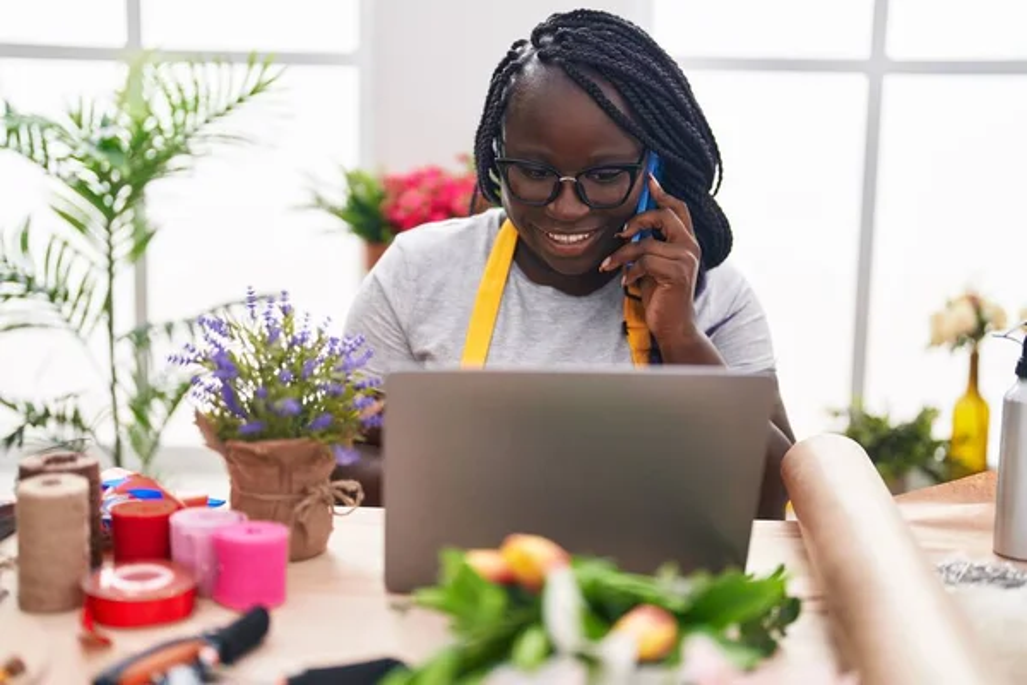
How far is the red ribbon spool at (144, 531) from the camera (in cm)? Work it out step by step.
Endpoints: (110, 509), (177, 509)
True span ≈ 5.8 cm
Span in pixels = 177 − 110 = 67 px
Focal length ≈ 1140 px
Distance = focal length × true span / span in pixels = 1140 × 5.8 / 67 = 98.7 cm
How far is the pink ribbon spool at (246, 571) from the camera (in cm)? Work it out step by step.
Endpoints: (246, 521), (246, 610)
True span ≈ 7.3 cm
Span in pixels = 610 − 521 = 89 px
Distance = focal length × true span / span in pixels = 1140 × 7.3 / 89 = 93.5 cm
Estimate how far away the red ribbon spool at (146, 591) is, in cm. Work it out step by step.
Endpoints: (84, 599), (195, 589)
True span ≈ 8.7 cm
Span in pixels = √((195 − 84)² + (599 − 589)²) = 111 px
Distance = focal length × true span / span in pixels = 1140 × 8.7 / 111 = 89.4 cm
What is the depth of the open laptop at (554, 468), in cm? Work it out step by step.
Endpoints: (383, 482), (762, 477)
True span ≈ 29.3 cm
Span in pixels = √((762 − 383)² + (482 − 477)²) = 379 px
Distance = focal length × true span / span in pixels = 1140 × 29.3 / 379 = 88.1 cm
